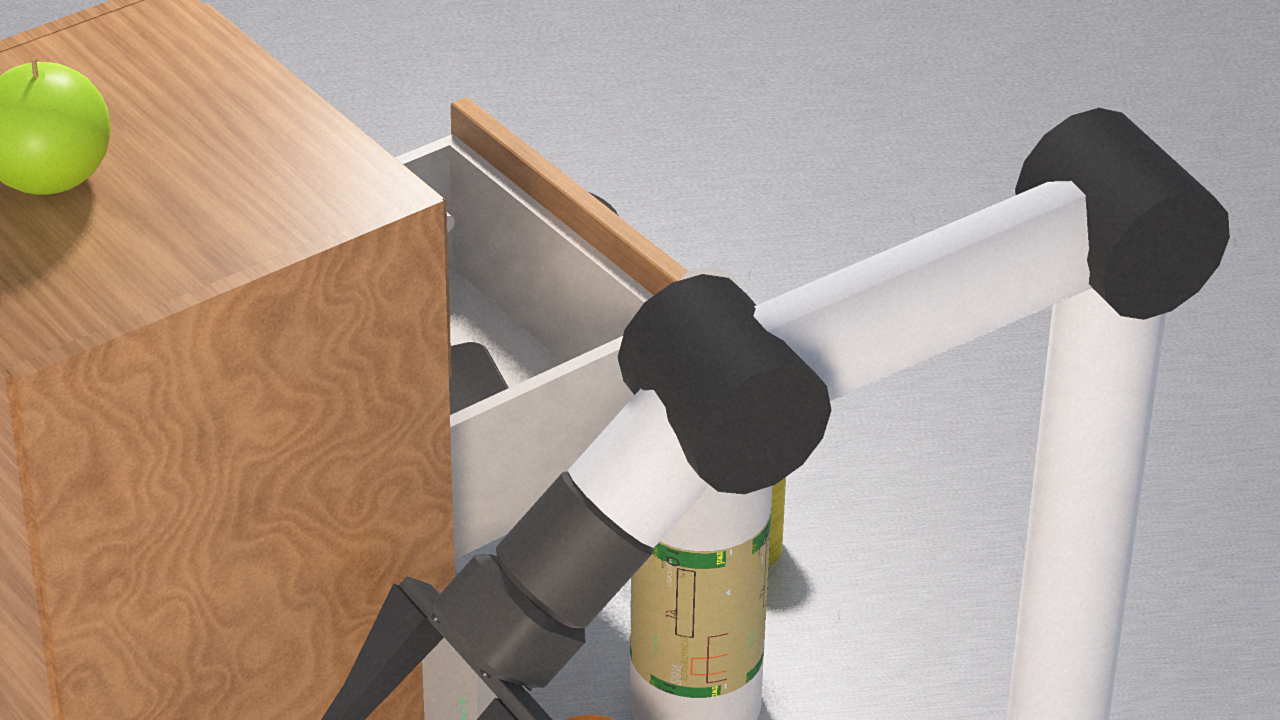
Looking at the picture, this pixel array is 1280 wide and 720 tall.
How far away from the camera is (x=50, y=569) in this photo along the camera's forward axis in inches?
60.13

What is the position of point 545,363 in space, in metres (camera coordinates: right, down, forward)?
(-0.055, 0.002, 1.867)

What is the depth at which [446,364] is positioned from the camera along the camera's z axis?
1.627 meters

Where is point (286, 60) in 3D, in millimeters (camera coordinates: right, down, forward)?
(-260, -220, 2365)

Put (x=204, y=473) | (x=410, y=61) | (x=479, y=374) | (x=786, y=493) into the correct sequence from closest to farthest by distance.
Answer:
(x=204, y=473)
(x=479, y=374)
(x=786, y=493)
(x=410, y=61)

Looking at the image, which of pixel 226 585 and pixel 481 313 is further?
pixel 481 313

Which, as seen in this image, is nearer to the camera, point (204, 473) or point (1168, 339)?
point (204, 473)

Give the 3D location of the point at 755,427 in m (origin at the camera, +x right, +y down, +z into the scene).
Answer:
(0.047, 0.027, 1.306)

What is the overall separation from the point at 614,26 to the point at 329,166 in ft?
2.773

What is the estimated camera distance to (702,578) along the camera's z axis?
5.699ft

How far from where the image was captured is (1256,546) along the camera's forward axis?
195.9 centimetres

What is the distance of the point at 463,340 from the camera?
1.883m

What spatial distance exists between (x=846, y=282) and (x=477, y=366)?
0.550 meters

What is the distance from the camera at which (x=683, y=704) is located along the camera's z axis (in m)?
1.798

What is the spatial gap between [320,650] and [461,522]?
10.6 centimetres

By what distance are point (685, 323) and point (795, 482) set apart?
0.692 metres

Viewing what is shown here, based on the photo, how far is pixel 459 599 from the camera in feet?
4.369

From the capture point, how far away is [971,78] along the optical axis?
235.8cm

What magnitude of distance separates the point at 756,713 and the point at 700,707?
0.048 metres

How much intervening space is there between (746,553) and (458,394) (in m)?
0.205

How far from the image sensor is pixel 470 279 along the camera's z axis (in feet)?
6.315

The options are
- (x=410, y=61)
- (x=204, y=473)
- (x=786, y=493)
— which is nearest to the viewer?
(x=204, y=473)

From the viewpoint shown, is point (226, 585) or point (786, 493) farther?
point (786, 493)
